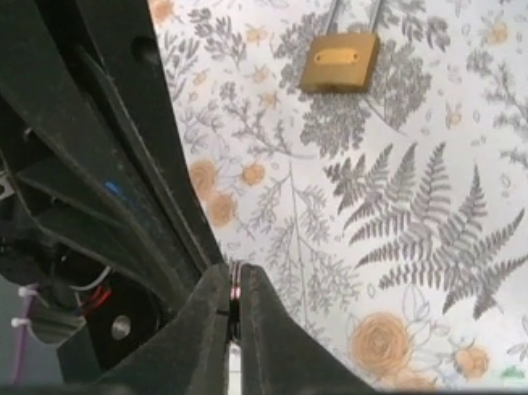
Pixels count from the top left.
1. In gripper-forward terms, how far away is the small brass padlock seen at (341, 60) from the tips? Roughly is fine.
Looks like 31 cm.
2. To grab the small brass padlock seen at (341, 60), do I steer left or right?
Right!
